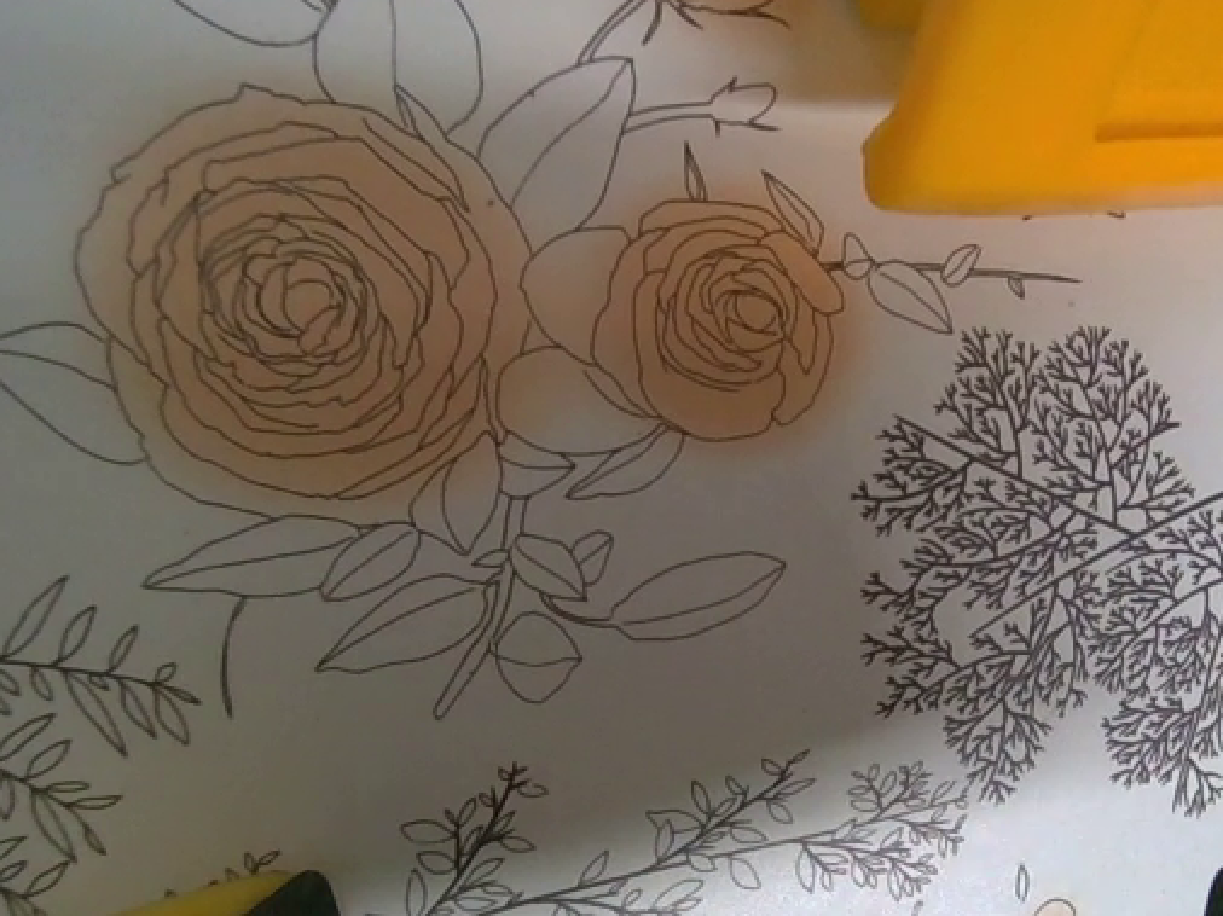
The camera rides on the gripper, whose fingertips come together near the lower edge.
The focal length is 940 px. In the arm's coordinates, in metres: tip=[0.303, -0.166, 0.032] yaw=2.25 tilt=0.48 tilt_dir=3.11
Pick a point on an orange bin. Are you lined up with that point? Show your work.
Orange bin: at (1180, 97)
Going straight down, the gripper lands at: (720, 848)
Error right in the image ≈ 0.030 m
Error up in the image ≈ 0.074 m
Image right, in the arm's axes = (cos(yaw), sin(yaw)) = (cos(2.25), sin(2.25)) = (-0.628, 0.778)
Image up, in the arm's axes = (-sin(yaw), cos(yaw)) = (-0.778, -0.628)
Move = error right * image right + error up * image up = 0.030 * (-0.628, 0.778) + 0.074 * (-0.778, -0.628) = (-0.076, -0.023) m
New position = tip + move = (0.303, -0.166) + (-0.076, -0.023) = (0.227, -0.189) m
Distance to move = sqrt((-0.076)^2 + (-0.023)^2) = 0.079 m
Lined up (within 0.02 m)? 0.079 >= 0.02, so no
